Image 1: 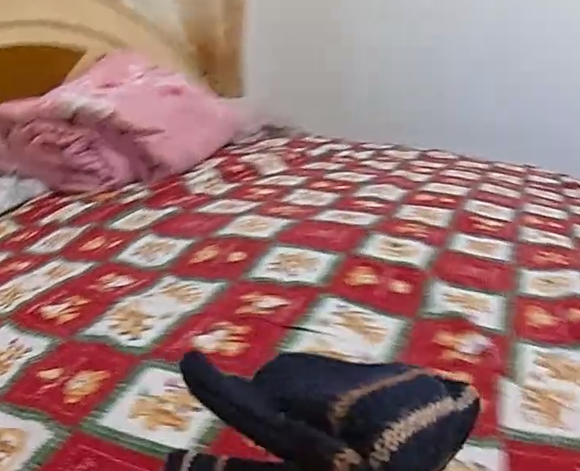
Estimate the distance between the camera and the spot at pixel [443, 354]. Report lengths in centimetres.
36.4

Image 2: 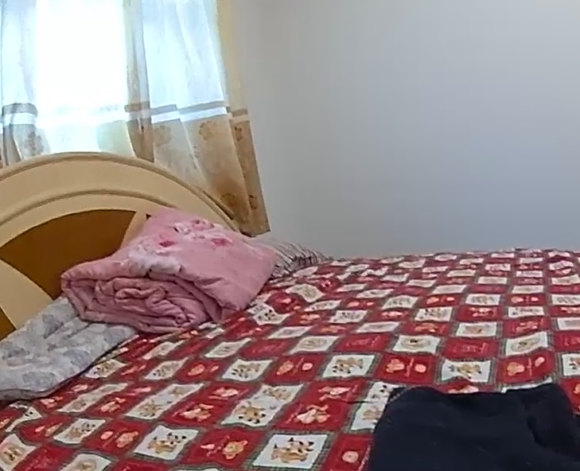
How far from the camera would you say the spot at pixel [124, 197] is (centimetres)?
151.1

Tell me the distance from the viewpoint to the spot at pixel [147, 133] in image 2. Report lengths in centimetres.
166.9

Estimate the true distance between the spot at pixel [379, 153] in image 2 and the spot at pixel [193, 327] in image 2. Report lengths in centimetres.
140.1

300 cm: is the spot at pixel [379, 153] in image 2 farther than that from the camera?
No

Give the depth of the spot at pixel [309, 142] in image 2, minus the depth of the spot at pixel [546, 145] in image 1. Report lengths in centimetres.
53.3

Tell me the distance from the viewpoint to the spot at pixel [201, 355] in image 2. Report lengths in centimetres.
91.4

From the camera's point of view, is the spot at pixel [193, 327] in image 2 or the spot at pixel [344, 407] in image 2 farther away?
spot at pixel [193, 327] in image 2

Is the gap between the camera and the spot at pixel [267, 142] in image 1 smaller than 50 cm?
No

